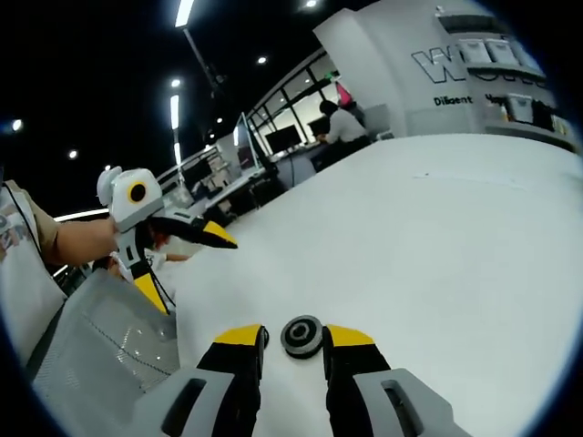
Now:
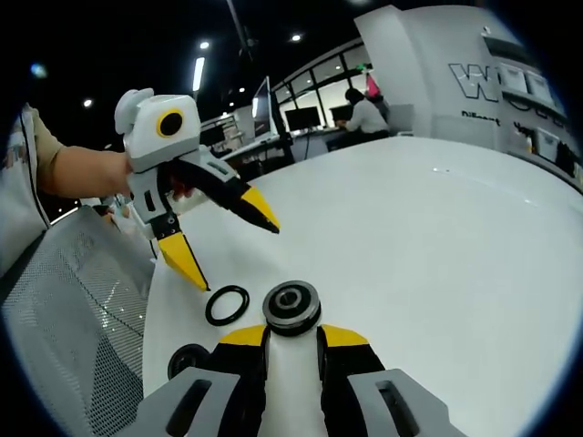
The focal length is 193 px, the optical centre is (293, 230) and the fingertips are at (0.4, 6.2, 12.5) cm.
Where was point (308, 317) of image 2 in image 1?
[316, 343]
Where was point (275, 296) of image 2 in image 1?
[289, 330]
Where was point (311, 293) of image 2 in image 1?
[315, 324]
